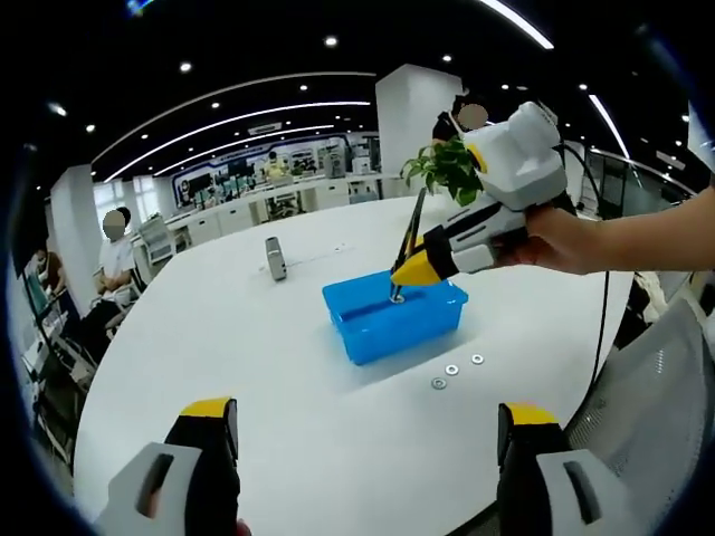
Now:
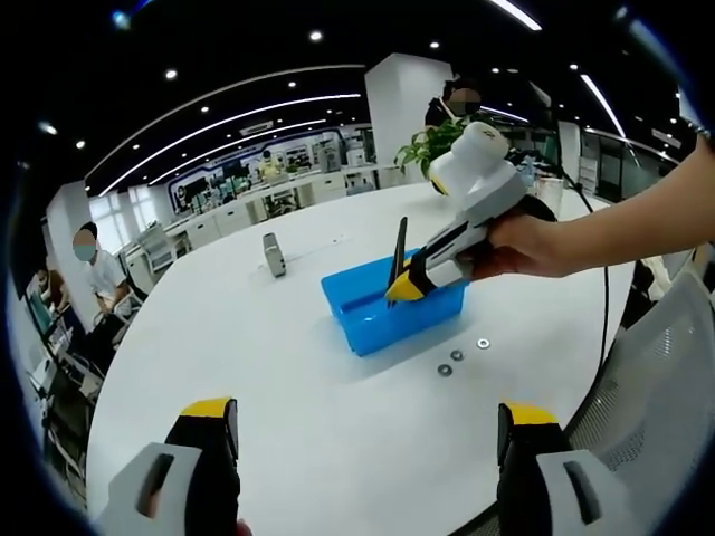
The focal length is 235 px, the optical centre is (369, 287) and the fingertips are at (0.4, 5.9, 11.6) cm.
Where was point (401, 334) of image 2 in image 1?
[398, 346]
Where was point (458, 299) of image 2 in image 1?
[455, 316]
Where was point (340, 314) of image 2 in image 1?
[339, 322]
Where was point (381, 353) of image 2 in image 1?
[378, 363]
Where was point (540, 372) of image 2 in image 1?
[532, 388]
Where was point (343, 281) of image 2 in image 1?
[344, 291]
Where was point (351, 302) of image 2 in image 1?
[351, 311]
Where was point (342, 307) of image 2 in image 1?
[342, 315]
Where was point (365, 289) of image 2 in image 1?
[366, 300]
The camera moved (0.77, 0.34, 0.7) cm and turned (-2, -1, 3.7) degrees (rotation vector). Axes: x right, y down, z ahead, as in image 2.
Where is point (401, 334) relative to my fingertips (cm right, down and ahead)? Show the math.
Same point in image 1: (398, 346)
Lens distortion: small
With the camera's turn undone = (398, 346) rotated by (2, 1, -3.7) degrees = (405, 335)
Parallax in x = 405 - 401 = 4 px, too small to triangulate
Depth ≈ 27.2 cm
Right of the camera = (x - centre x) × depth / focal length = (401 - 369) × 27.2 / 235 = 3.7 cm
Down from the camera = (y - centre y) × depth / focal length = (334 - 287) × 27.2 / 235 = 5.4 cm
From the fingertips = (right, down, depth) - fingertips = (3.7, 5.4, 27.2) - (0.4, 5.9, 11.6) = (3.3, -0.5, 15.6) cm
If I closed now, would that point be between the fingertips? no
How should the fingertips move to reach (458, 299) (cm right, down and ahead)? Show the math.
Same point in image 1: (455, 316)
Lens distortion: small
With the camera's turn undone = (455, 316) rotated by (2, 1, -3.7) degrees = (461, 302)
Parallax in x = 461 - 458 = 3 px, too small to triangulate
Depth ≈ 28.7 cm
Right of the camera ≈ 11.5 cm
Down from the camera ≈ 1.5 cm
From the fingertips = (right, down, depth) - fingertips = (11.5, 1.5, 28.7) - (0.4, 5.9, 11.6) = (11.1, -4.4, 17.1) cm
If I closed now, would that point be between the fingertips? no
